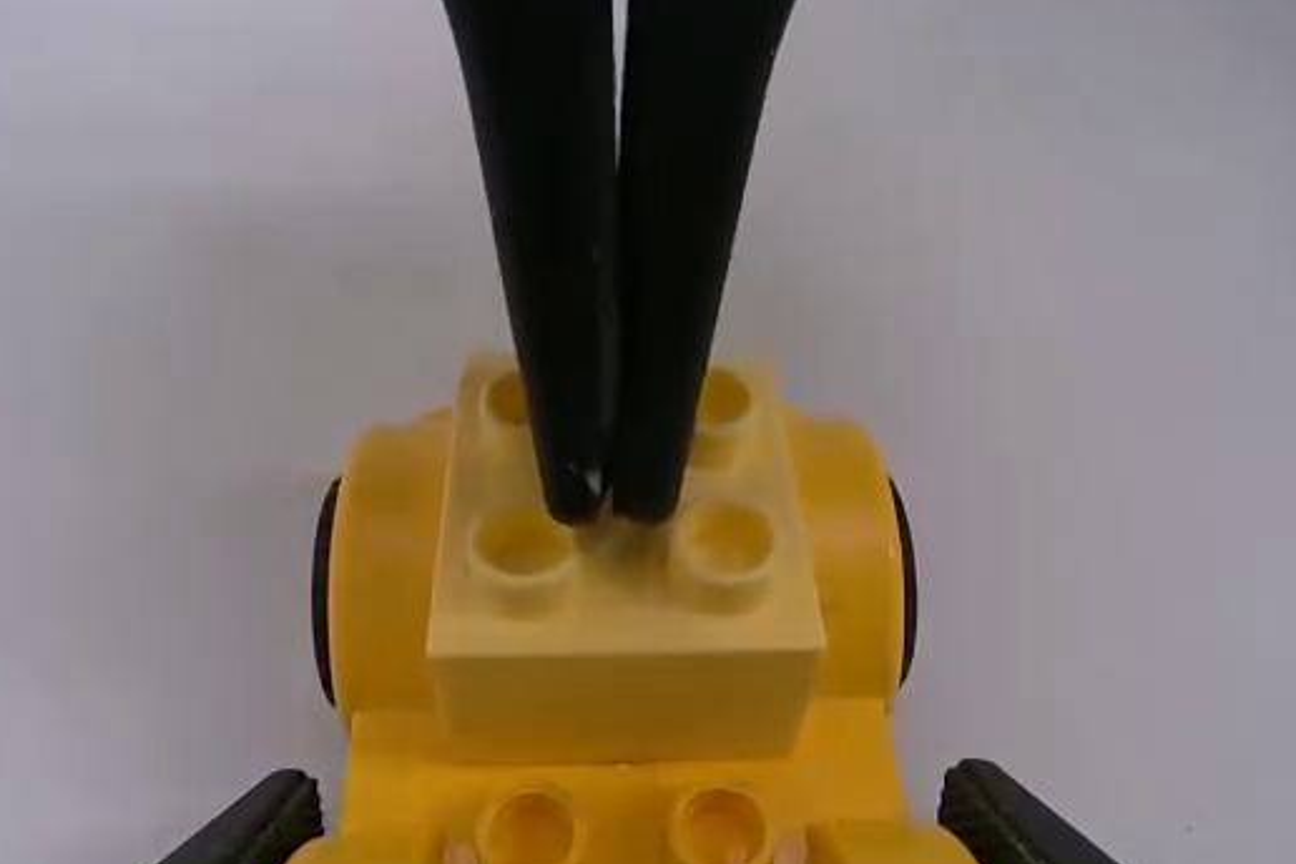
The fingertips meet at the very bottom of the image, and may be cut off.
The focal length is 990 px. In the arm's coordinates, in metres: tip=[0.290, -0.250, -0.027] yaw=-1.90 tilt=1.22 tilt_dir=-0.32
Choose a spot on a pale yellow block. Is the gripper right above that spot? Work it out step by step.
Pale yellow block: at (626, 669)
Where the gripper would land: (639, 822)
Gap right in the picture ≈ 0.000 m
Gap up in the picture ≈ 0.001 m
Picture right, in the arm's axes = (cos(yaw), sin(yaw)) = (cos(-1.90), sin(-1.90)) = (-0.323, -0.946)
Picture up, in the arm's axes = (-sin(yaw), cos(yaw)) = (0.946, -0.323)
Move = gap right × picture right + gap up × picture up = 0.000 × (-0.323, -0.946) + 0.001 × (0.946, -0.323) = (0.001, 0.000) m
Target = tip + move = (0.290, -0.250) + (0.001, 0.000) = (0.291, -0.250) m
Distance to move = √(0.001² + 0.000²) = 0.001 m
Lined up (within 0.02 m)? 0.001 < 0.02, so yes
